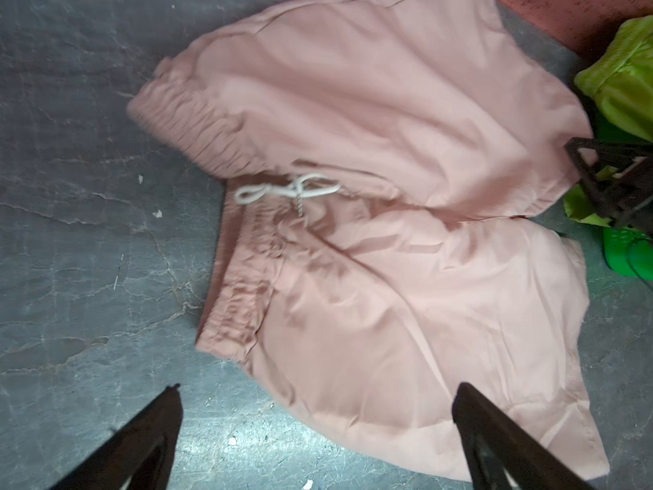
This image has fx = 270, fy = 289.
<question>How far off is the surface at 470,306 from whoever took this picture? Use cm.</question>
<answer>28.8 cm.</answer>
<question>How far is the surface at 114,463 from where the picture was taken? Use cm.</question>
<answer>6.4 cm.</answer>
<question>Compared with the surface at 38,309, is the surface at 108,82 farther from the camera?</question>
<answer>Yes.</answer>
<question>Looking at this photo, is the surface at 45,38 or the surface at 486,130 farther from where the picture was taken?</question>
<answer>The surface at 486,130.</answer>
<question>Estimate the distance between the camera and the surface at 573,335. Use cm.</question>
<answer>34.4 cm.</answer>
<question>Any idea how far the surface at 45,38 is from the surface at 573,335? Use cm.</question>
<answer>58.6 cm.</answer>
